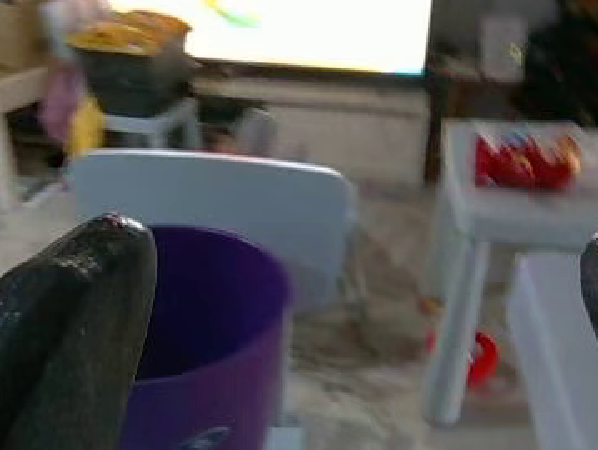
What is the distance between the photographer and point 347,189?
0.846 metres

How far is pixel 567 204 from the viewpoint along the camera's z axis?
114.1cm

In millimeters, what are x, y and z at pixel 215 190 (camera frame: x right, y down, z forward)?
(-105, -44, 870)

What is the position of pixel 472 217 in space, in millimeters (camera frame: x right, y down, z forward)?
(286, -13, 1114)

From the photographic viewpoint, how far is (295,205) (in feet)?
2.824

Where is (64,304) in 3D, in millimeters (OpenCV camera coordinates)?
(-25, 8, 72)

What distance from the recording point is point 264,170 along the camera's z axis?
2.811ft

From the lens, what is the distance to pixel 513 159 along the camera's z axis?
117.5cm

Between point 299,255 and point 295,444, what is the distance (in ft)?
0.794

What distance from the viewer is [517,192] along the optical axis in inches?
46.44

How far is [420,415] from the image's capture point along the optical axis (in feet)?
4.344

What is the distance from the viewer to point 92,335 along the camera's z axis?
0.076 metres

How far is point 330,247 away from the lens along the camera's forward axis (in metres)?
0.865

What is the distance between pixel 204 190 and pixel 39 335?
0.812 metres
